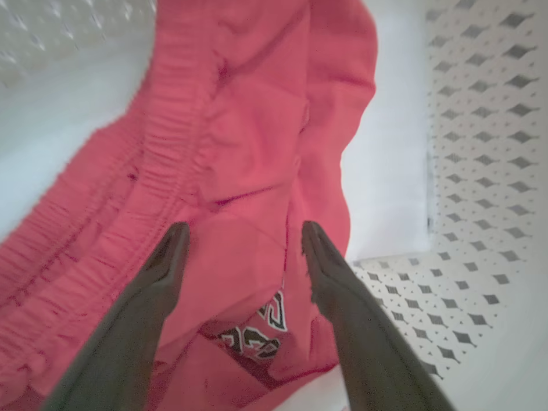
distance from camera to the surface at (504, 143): 14 cm
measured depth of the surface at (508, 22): 11 cm
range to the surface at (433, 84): 15 cm
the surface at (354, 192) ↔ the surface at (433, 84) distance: 7 cm
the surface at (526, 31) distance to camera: 11 cm
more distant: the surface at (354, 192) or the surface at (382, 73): The surface at (354, 192)
